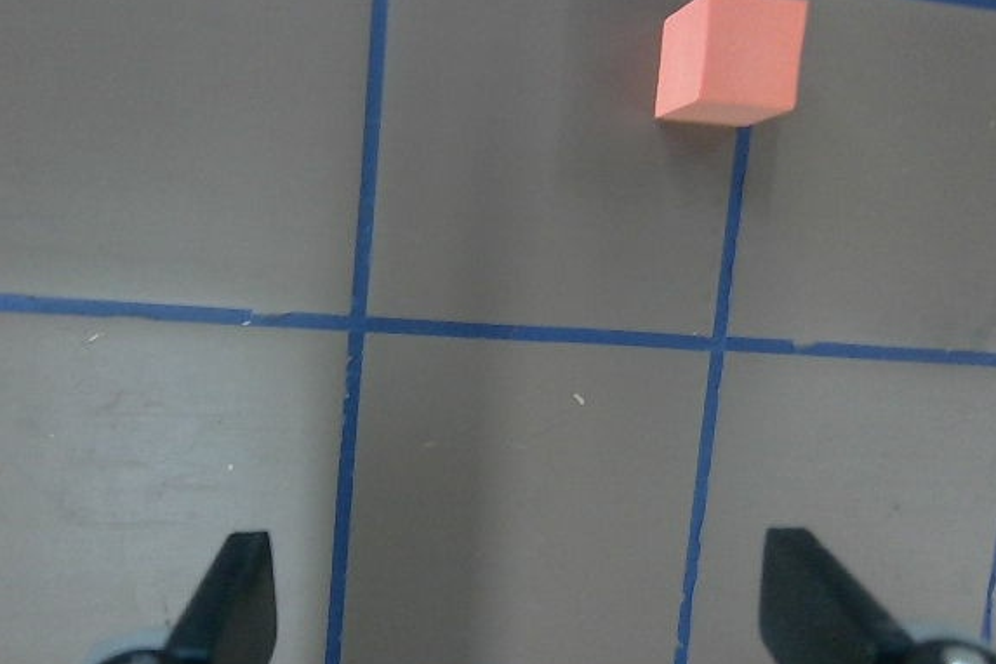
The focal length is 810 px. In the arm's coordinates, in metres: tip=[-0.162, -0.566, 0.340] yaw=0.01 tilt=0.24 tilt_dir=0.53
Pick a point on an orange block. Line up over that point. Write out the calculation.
Orange block: pixel (730, 51)
Where the gripper would land: (371, 362)
Gap right in the image ≈ 0.201 m
Gap up in the image ≈ 0.177 m
Image right, in the arm's axes = (cos(yaw), sin(yaw)) = (cos(0.01), sin(0.01)) = (1.000, 0.010)
Image up, in the arm's axes = (-sin(yaw), cos(yaw)) = (-0.010, 1.000)
Move = gap right × image right + gap up × image up = 0.201 × (1.000, 0.010) + 0.177 × (-0.010, 1.000) = (0.199, 0.179) m
Target = tip + move = (-0.162, -0.566) + (0.199, 0.179) = (0.037, -0.387) m
Length of the move = √(0.199² + 0.179²) = 0.268 m
Lined up already (within 0.02 m)? 0.268 ≥ 0.02, so no
